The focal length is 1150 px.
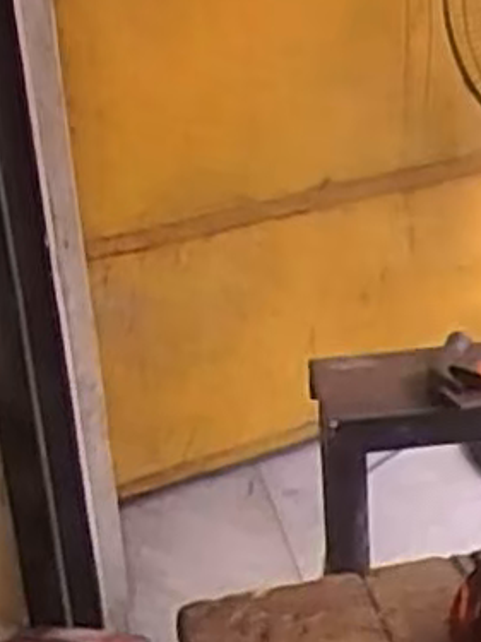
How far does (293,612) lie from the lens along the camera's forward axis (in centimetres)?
54.0

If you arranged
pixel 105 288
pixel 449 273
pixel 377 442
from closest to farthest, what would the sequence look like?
pixel 377 442 < pixel 105 288 < pixel 449 273

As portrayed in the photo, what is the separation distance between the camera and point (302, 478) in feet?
6.177

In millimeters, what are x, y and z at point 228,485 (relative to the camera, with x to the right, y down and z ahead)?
(-20, 269, 1888)

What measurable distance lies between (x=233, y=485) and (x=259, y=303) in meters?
0.310

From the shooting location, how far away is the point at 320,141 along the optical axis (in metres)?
1.768

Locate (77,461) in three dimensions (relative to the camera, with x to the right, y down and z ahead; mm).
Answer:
(-167, 144, 1182)

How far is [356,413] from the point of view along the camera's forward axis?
113.8 centimetres

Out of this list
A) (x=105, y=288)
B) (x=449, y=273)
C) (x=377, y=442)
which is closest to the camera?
(x=377, y=442)

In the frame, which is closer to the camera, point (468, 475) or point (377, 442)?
point (377, 442)

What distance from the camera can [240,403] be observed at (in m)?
1.860

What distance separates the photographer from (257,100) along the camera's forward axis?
1.691m

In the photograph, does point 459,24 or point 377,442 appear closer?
point 377,442

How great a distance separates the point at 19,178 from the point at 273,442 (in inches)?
36.02

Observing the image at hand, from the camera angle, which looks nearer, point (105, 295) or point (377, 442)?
point (377, 442)

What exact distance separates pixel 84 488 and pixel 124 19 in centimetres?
67.8

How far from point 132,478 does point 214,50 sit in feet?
2.218

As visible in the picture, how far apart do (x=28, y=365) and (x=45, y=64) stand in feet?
0.973

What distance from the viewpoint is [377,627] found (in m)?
0.527

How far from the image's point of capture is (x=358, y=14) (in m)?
1.765

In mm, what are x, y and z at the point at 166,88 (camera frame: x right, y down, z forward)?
(-103, -324, 1601)

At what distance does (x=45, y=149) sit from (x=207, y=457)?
89.7 cm

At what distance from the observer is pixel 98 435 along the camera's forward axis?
3.905 ft
